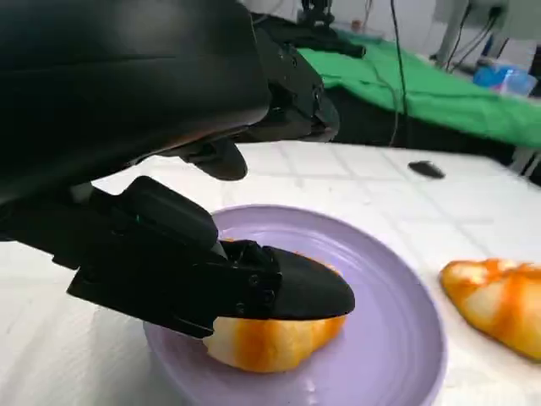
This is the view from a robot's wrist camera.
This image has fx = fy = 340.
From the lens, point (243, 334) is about 170 mm away.
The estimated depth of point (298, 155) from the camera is 489 mm.
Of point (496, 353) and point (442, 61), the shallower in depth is point (496, 353).
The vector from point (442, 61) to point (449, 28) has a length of 100 mm.
